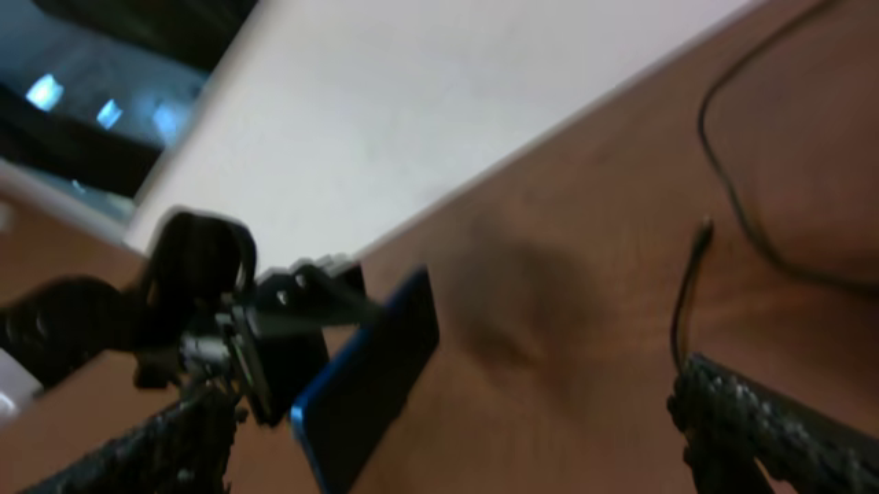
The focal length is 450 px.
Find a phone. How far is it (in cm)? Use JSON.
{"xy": [349, 404], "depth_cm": 25.4}
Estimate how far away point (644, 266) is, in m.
0.381
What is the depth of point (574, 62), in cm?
53.7
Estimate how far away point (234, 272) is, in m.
0.343
